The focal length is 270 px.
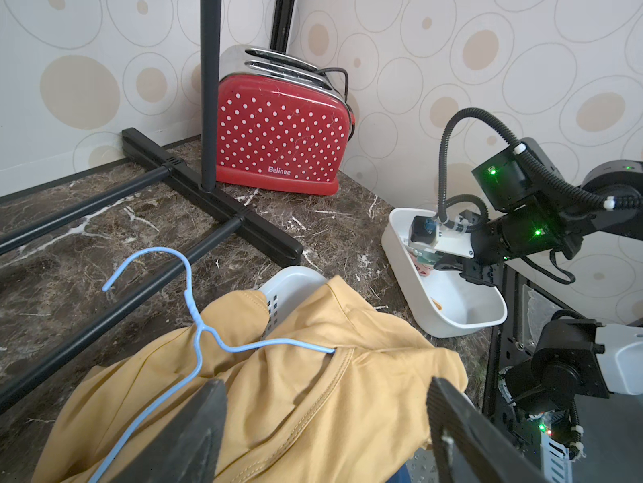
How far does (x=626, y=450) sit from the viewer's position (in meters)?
0.421

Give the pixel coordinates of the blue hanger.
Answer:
(196, 318)

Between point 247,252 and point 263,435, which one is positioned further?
point 247,252

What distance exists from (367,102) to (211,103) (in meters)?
0.412

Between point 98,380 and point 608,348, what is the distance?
0.488 metres

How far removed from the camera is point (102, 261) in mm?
373

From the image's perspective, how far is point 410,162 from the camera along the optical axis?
66.2cm

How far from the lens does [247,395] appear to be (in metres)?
0.186

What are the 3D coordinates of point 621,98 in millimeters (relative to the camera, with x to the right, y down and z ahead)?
(494, -219, 433)

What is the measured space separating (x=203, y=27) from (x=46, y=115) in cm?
29.6

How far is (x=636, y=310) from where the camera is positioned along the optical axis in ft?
1.829

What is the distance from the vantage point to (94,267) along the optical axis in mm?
364

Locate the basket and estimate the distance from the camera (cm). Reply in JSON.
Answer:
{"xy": [294, 280], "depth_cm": 32.1}

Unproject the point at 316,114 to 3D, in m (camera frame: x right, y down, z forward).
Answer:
(-0.009, -0.205, 0.467)

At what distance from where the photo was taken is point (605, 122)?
0.456 m

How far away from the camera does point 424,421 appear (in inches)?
8.65

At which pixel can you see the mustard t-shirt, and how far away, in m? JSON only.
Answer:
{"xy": [318, 376], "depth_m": 0.211}

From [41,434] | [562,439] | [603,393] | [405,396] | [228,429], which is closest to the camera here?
[228,429]

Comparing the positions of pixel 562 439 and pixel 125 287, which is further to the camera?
pixel 562 439

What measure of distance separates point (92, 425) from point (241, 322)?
0.375ft
